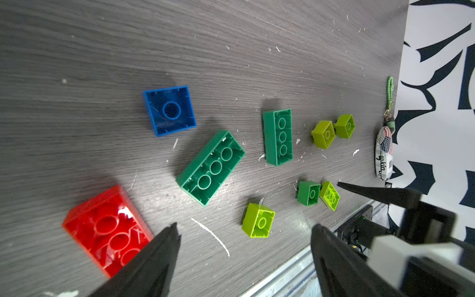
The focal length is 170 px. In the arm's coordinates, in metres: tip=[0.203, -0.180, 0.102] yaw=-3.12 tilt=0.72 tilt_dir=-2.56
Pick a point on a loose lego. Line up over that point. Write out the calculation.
Loose lego: at (211, 166)
Going straight down, the gripper lands at: (197, 196)
Offset right in the image ≈ 0.016 m
Offset up in the image ≈ 0.023 m
Image right, in the arm's axes = (cos(yaw), sin(yaw)) = (cos(-3.12), sin(-3.12)) = (-1.000, -0.022)
Image up, in the arm's axes = (-sin(yaw), cos(yaw)) = (0.022, -1.000)
Move = offset right × image right + offset up × image up = 0.016 × (-1.000, -0.022) + 0.023 × (0.022, -1.000) = (-0.015, -0.023) m
Target = tip + move = (0.203, -0.180) + (-0.015, -0.023) = (0.188, -0.203) m
Distance to move = √((-0.015)² + (-0.023)²) = 0.027 m
Lined up before the move (within 0.02 m)? 0.027 ≥ 0.02, so no
